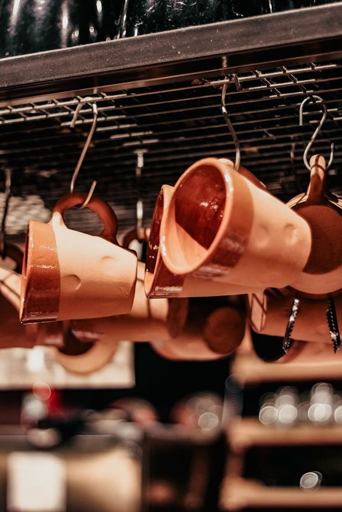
What's the overall length of the mug lip at pixel x=225, y=217?
[A] 7.6 cm
[B] 12.7 cm
[C] 21.3 cm

A

What's the overall length of the hook loop at pixel x=85, y=145?
[A] 8.2 cm
[B] 14.5 cm
[C] 45.4 cm
[D] 25.7 cm

A

How wide is the hanging mug at pixel x=231, y=232, for grasping purposes?
[A] 7.7 cm
[B] 15.6 cm
[C] 3.8 cm

A

The hook loop at pixel x=85, y=145 to the mug lip at pixel x=225, y=217, how far?
[A] 29.1 cm
[B] 45.7 cm
[C] 18.6 cm

C

